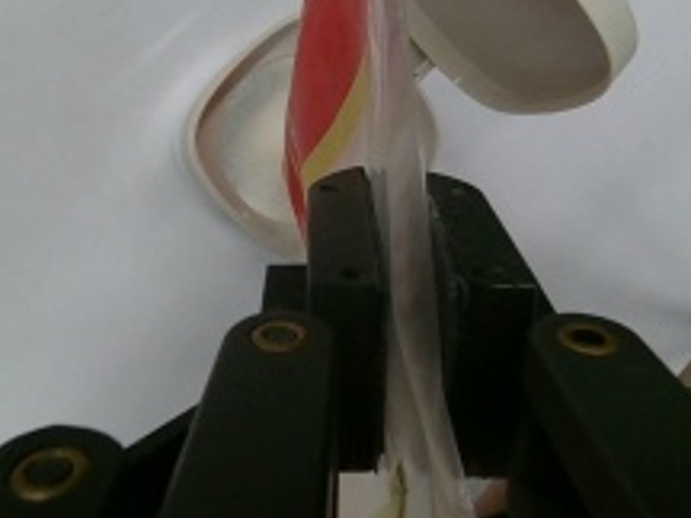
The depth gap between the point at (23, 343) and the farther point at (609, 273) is 8.0 cm.
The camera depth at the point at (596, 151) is 36.8 cm.
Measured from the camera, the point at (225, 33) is 30.7 cm away.
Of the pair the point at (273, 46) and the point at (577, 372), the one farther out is the point at (273, 46).
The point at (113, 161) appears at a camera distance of 30.2 cm.
